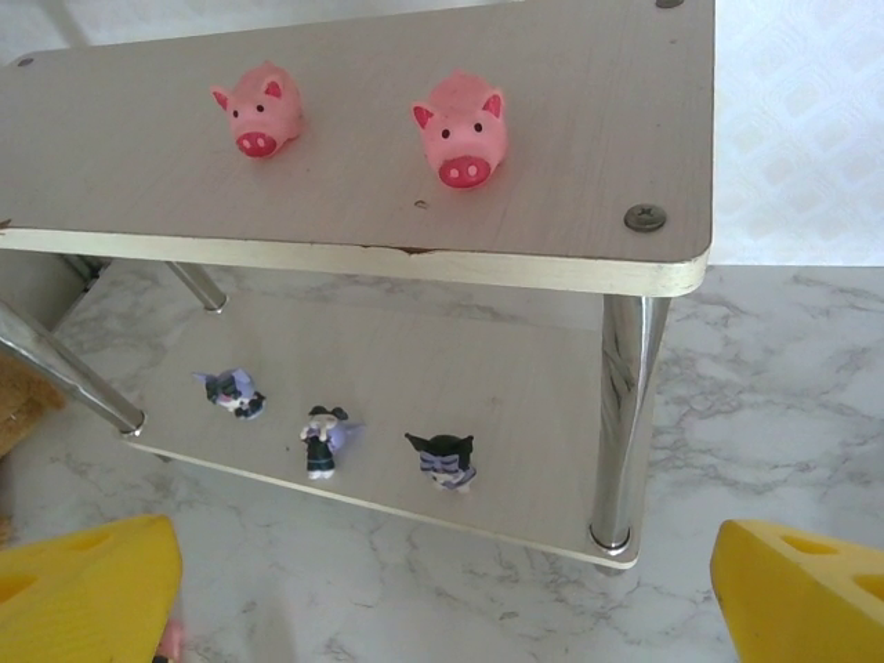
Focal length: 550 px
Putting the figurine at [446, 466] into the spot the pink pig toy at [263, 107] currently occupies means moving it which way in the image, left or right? left
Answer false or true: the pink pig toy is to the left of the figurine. true
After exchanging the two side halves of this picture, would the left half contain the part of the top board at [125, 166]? no
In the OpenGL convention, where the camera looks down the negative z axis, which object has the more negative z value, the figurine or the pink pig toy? the figurine
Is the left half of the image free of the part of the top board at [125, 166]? no
